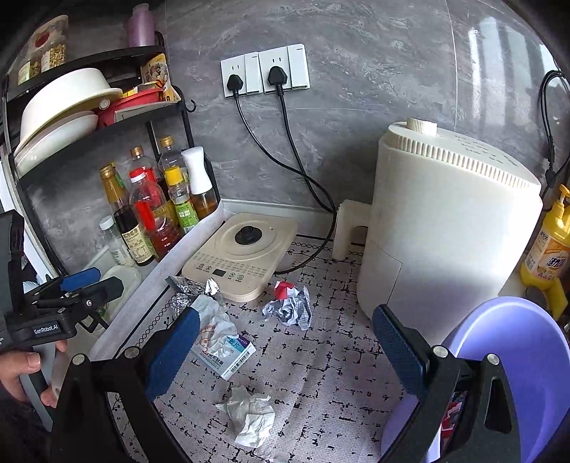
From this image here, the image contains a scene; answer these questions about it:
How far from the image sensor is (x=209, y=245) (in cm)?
43.6

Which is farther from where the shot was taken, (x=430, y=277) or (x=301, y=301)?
(x=301, y=301)

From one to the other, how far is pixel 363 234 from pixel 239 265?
247 mm

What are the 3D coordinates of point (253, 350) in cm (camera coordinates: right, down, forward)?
(-4.3, 14.7, 27.5)

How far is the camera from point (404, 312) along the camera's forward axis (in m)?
0.229

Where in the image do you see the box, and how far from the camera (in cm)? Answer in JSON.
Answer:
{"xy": [228, 351], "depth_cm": 24.6}

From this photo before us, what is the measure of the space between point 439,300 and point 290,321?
190mm

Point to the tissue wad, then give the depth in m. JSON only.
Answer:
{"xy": [249, 415], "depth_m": 0.187}

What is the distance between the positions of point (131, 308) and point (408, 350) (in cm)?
42.2

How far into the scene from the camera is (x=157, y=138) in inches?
18.85

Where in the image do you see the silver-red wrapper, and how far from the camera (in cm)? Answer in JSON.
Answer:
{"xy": [290, 306], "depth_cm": 27.9}

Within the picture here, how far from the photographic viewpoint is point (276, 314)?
297 millimetres

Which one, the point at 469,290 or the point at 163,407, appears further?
the point at 163,407

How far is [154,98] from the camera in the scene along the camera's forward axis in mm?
316

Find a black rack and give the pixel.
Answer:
(89, 144)

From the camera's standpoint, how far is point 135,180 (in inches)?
13.40

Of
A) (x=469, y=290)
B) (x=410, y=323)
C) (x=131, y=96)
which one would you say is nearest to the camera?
(x=469, y=290)

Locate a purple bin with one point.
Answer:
[517, 356]

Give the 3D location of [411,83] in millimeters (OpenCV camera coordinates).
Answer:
(203, -259, 235)

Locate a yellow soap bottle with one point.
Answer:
(549,246)

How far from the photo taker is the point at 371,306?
0.274 m

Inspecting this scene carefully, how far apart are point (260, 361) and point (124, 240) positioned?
389 mm

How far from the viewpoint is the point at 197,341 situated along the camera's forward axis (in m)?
0.261
